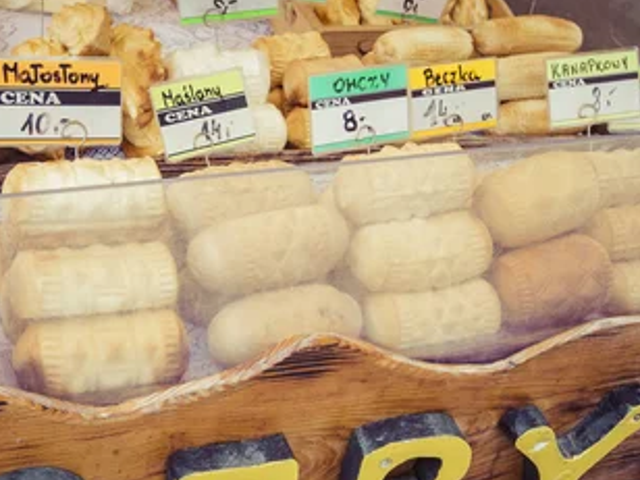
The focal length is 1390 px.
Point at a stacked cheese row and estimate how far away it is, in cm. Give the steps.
Location: (88, 281)
Endpoints: (67, 163), (109, 402)
Apparent span = √((109 - 67)² + (402 - 163)²) = 243 px
True span ≈ 16.5 cm
Distance from the camera = focal length × true span / apparent span = 1390 × 16.5 / 243 = 94.4 cm
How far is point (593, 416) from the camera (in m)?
1.043
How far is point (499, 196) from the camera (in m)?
1.049
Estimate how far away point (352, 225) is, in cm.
102.1
